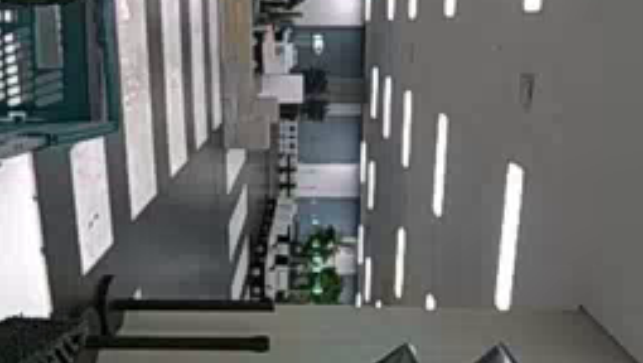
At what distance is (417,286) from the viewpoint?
7751 mm

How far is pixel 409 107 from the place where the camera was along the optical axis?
27.705 feet

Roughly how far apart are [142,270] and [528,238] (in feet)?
8.976

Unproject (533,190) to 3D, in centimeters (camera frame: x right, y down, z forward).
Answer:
(152.1, 6.1, 403.4)

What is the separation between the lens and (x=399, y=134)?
9.555 meters

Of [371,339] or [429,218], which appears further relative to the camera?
[429,218]

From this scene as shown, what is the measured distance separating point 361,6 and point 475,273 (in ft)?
24.993

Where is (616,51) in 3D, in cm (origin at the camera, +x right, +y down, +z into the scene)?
(155.6, -68.9, 294.4)

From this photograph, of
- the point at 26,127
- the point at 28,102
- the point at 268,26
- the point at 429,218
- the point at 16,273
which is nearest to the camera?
the point at 26,127

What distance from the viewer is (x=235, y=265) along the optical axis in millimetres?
7758

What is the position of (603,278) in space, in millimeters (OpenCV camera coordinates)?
(1540, 530, 3091)

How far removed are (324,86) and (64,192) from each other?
31.849 feet

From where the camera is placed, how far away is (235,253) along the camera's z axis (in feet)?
25.432

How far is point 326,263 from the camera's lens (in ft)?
35.698

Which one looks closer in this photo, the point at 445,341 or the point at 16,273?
the point at 16,273

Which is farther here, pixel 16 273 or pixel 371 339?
pixel 371 339

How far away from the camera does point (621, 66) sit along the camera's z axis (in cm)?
291.1

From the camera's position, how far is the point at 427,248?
7266mm

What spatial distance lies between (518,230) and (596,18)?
1747 mm

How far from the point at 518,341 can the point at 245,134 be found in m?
4.523

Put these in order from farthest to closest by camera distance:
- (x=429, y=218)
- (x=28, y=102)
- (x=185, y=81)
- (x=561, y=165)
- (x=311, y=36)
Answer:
(x=311, y=36)
(x=429, y=218)
(x=185, y=81)
(x=561, y=165)
(x=28, y=102)

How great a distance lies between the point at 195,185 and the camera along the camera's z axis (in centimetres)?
502.3

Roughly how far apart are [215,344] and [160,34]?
2303 millimetres
